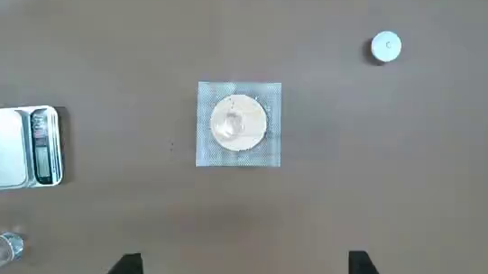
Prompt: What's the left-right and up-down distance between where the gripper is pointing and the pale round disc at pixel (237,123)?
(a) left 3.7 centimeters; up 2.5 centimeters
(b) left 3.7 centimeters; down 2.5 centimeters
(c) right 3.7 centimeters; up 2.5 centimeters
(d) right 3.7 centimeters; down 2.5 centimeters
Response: (a) left 3.7 centimeters; up 2.5 centimeters

